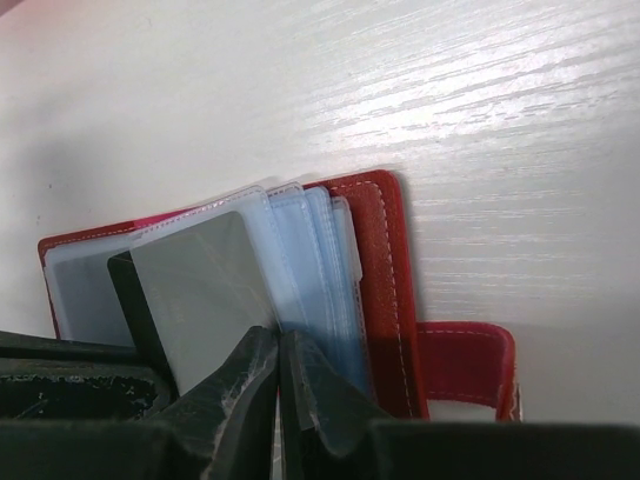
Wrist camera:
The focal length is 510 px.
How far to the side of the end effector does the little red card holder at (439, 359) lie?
right by 41 mm
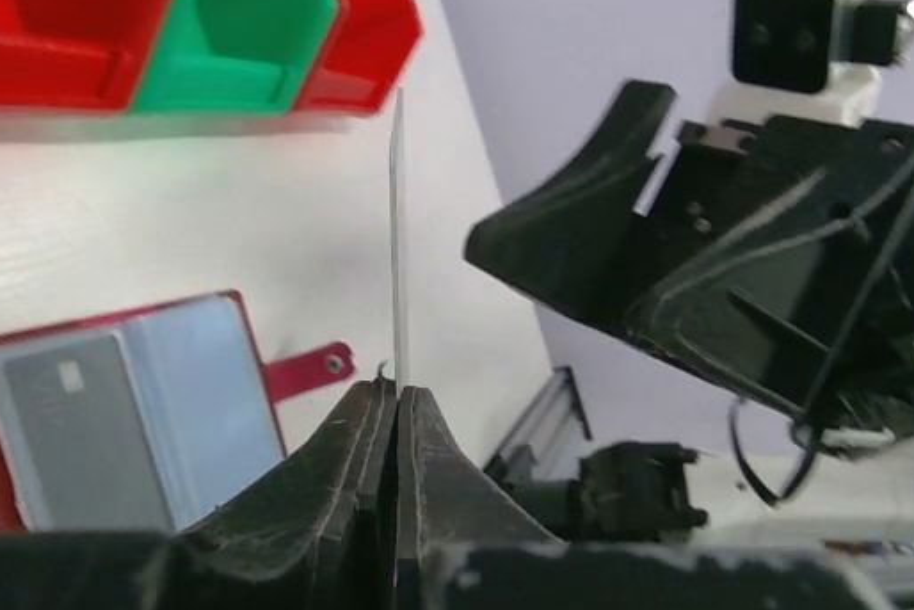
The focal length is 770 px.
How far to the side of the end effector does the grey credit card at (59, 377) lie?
left by 129 mm
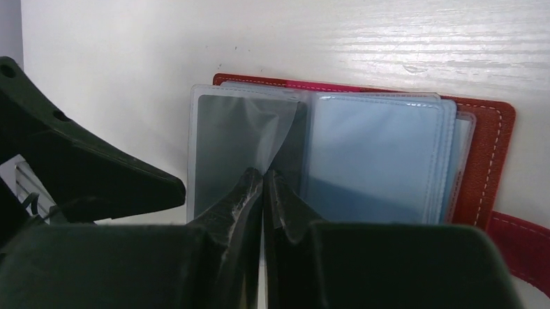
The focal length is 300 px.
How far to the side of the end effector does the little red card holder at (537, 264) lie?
right by 98 mm
